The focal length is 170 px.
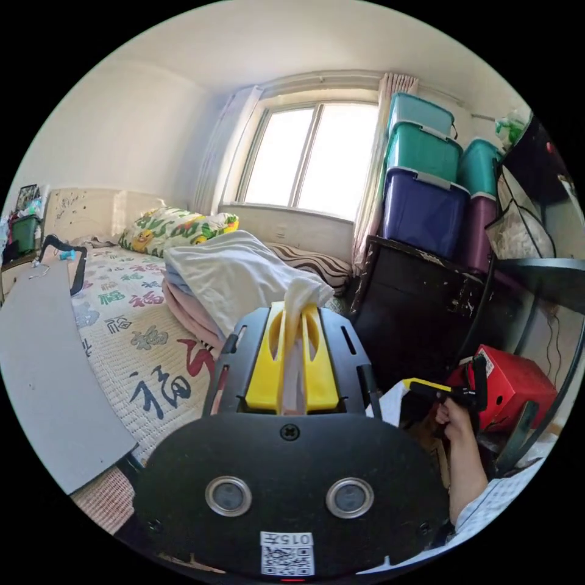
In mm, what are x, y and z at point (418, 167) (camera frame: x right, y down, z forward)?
(606, -639, 557)

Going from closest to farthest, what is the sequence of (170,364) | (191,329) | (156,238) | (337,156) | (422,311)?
1. (170,364)
2. (191,329)
3. (422,311)
4. (156,238)
5. (337,156)

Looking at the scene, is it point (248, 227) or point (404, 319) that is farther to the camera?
point (248, 227)

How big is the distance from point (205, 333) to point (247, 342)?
0.33 meters

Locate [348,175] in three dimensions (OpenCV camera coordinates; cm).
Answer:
(57.3, -129.4, 148.9)

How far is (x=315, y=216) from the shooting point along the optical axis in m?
1.53

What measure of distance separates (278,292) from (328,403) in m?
0.34

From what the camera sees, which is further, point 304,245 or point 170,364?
point 304,245

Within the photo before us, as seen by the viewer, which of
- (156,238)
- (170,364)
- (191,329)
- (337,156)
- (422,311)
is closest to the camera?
(170,364)

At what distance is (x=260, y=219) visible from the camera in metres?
1.76

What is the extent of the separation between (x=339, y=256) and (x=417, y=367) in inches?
42.18

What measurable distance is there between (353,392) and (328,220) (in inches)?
64.33

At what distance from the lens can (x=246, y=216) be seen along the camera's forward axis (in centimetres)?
181.7

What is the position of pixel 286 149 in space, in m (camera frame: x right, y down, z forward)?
(-0.110, -1.893, 1.706)

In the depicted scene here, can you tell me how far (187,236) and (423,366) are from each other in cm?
175.6

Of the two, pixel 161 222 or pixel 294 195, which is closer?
pixel 161 222

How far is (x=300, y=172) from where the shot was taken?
167.0cm

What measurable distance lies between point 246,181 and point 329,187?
3.805 feet

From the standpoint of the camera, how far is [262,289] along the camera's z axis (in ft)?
1.25

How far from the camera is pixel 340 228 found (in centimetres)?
143.9

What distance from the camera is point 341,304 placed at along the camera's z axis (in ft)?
3.64

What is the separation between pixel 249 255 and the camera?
0.46m

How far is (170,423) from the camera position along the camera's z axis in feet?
0.55
